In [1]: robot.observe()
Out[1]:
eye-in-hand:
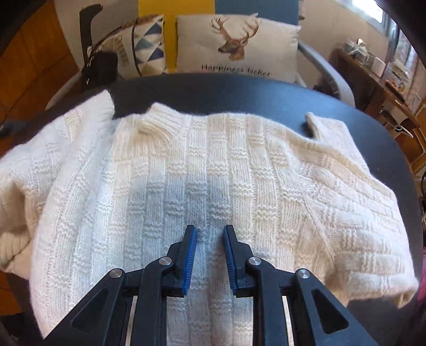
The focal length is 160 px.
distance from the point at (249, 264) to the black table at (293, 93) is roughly 267 millimeters
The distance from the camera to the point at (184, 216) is 130 millimeters.
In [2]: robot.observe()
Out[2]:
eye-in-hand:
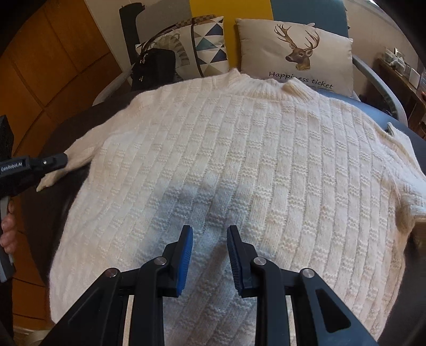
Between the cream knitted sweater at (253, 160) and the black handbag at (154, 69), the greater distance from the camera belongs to the black handbag.
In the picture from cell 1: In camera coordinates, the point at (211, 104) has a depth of 204 millimeters.
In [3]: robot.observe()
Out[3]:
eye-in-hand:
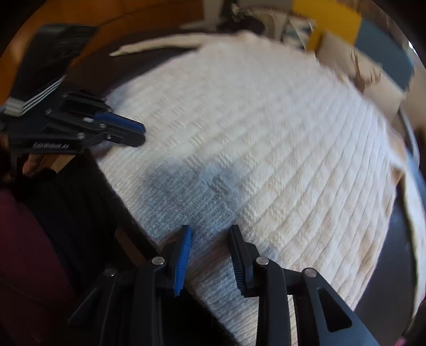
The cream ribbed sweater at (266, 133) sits 167 millimeters from the camera.
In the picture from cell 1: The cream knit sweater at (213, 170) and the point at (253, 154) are 43 millimeters apart.
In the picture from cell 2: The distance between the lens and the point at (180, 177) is 168 millimeters.
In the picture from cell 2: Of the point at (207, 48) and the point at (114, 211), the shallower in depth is the point at (114, 211).
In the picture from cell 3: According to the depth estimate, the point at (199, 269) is 118 millimeters from the camera.
